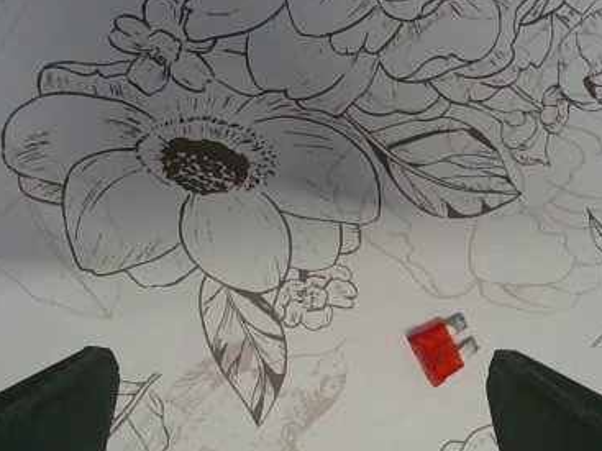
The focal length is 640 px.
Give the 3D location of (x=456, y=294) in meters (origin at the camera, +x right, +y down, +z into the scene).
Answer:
(0.049, 0.022, 0.199)

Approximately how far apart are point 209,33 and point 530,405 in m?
0.116

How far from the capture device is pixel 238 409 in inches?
7.74

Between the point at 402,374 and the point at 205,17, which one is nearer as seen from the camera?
the point at 205,17

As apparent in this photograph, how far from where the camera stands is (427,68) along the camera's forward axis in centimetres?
17.9

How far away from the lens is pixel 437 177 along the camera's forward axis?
188 mm

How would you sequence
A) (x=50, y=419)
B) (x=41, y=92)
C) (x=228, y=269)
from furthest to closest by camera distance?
(x=228, y=269)
(x=41, y=92)
(x=50, y=419)

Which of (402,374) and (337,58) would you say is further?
(402,374)

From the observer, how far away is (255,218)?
18.2 cm

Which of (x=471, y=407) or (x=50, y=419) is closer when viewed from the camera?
(x=50, y=419)

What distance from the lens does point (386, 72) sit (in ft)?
0.582

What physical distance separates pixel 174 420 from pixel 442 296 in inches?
3.60

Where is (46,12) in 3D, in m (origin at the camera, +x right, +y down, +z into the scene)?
(-0.061, -0.051, 0.159)

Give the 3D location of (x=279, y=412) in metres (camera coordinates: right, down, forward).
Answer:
(-0.007, 0.059, 0.200)

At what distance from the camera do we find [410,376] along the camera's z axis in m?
0.204

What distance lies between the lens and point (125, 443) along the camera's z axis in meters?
0.193

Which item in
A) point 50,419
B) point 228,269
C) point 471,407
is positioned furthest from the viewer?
point 471,407

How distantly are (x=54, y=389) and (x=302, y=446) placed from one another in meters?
0.108

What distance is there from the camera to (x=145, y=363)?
18.7cm

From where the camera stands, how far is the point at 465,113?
0.184 m

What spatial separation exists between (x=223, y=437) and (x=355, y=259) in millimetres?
70

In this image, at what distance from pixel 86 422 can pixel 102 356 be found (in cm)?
1.7

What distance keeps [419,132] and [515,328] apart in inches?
2.91
